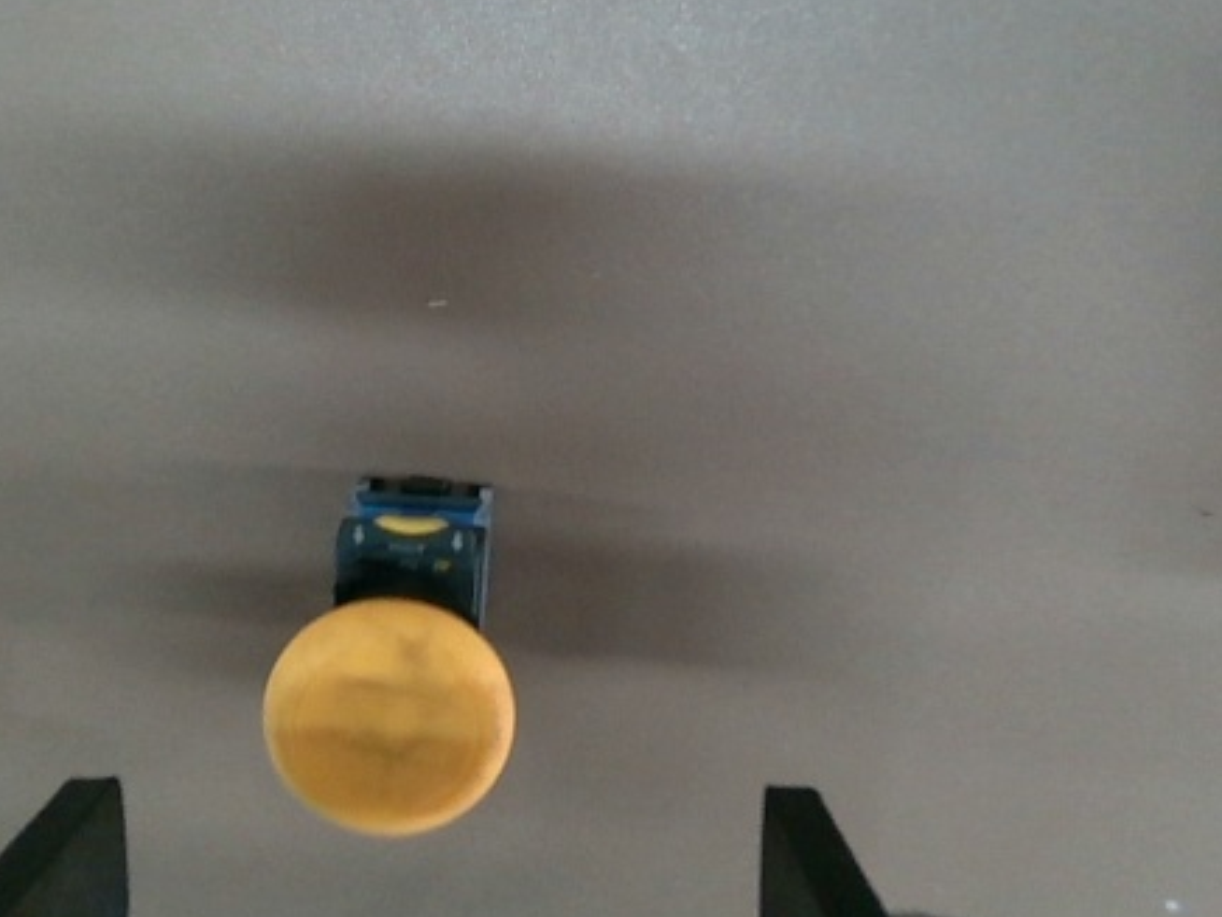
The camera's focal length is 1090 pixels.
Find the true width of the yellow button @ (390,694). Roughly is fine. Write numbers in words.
four centimetres
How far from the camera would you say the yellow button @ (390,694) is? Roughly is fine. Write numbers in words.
sixteen centimetres
